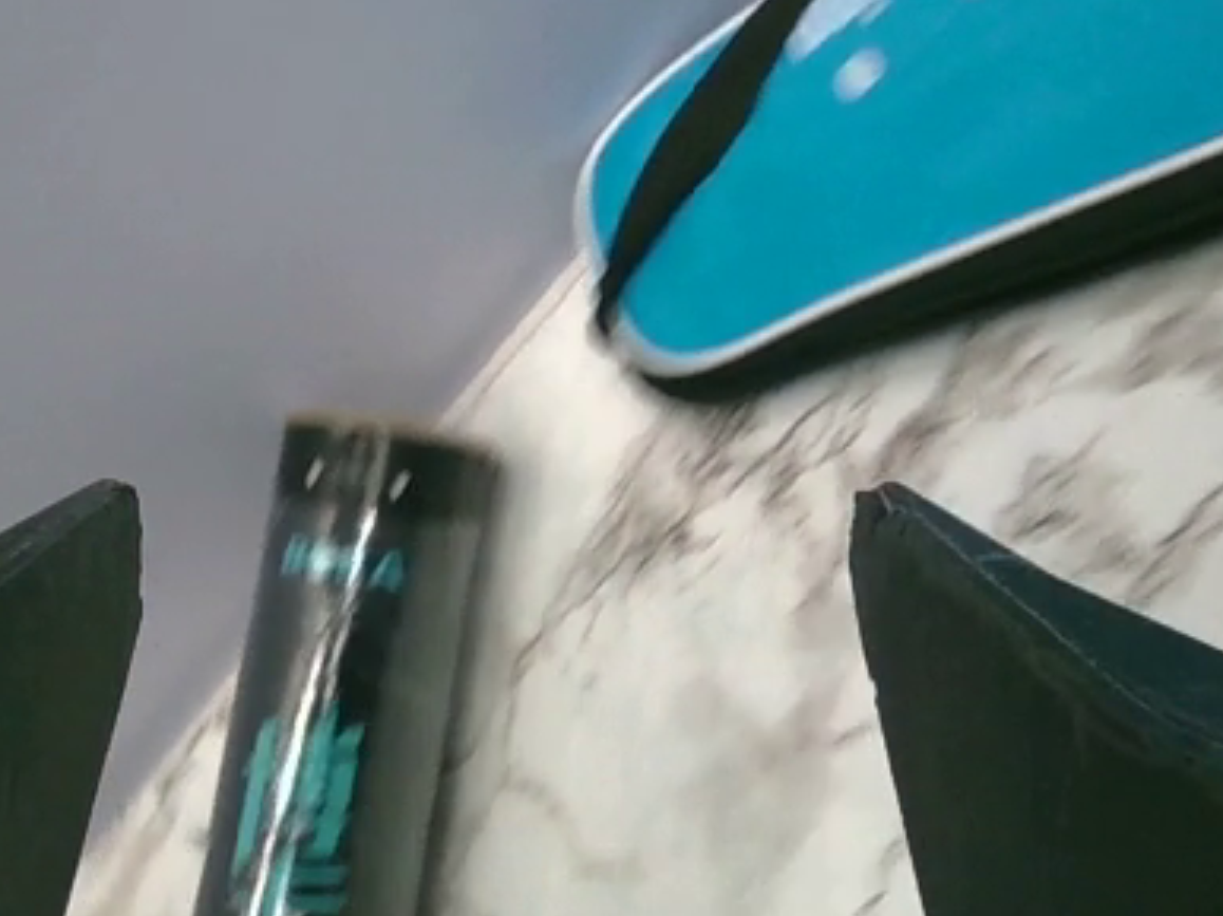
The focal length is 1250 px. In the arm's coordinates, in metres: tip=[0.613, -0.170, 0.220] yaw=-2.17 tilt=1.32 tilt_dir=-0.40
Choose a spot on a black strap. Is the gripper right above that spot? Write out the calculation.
Black strap: at (720, 106)
Where the gripper would land: (1033, 678)
Offset right in the picture ~ -0.051 m
Offset up in the picture ~ 0.159 m
Picture right, in the arm's axes = (cos(yaw), sin(yaw)) = (cos(-2.17), sin(-2.17)) = (-0.564, -0.826)
Picture up, in the arm's axes = (-sin(yaw), cos(yaw)) = (0.826, -0.564)
Move = offset right * picture right + offset up * picture up = -0.051 * (-0.564, -0.826) + 0.159 * (0.826, -0.564) = (0.160, -0.048) m
Goal = tip + move = (0.613, -0.170) + (0.160, -0.048) = (0.773, -0.218) m
Length of the move = sqrt(0.160**2 + (-0.048)**2) = 0.167 m
Lined up (within 0.02 m)? 0.167 >= 0.02, so no
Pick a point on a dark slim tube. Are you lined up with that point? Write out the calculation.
Dark slim tube: at (375, 534)
Where the gripper would land: (1033, 678)
Offset right in the picture ~ -0.159 m
Offset up in the picture ~ 0.048 m
Picture right, in the arm's axes = (cos(yaw), sin(yaw)) = (cos(-2.17), sin(-2.17)) = (-0.564, -0.826)
Picture up, in the arm's axes = (-sin(yaw), cos(yaw)) = (0.826, -0.564)
Move = offset right * picture right + offset up * picture up = -0.159 * (-0.564, -0.826) + 0.048 * (0.826, -0.564) = (0.129, 0.104) m
Goal = tip + move = (0.613, -0.170) + (0.129, 0.104) = (0.742, -0.066) m
Length of the move = sqrt(0.129**2 + 0.104**2) = 0.166 m
Lined up (within 0.02 m)? 0.166 >= 0.02, so no
